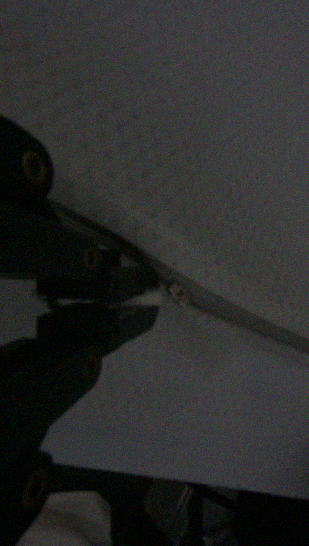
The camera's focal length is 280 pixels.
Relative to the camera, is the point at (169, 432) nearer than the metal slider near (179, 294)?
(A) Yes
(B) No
B

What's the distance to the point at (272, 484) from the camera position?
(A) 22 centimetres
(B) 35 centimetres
A

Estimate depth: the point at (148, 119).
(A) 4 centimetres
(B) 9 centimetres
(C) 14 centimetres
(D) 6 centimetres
C

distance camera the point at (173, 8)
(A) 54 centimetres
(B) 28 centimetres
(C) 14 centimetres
C

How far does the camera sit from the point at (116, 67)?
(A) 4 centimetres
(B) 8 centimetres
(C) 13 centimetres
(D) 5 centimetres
C

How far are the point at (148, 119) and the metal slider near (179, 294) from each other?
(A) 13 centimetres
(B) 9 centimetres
B

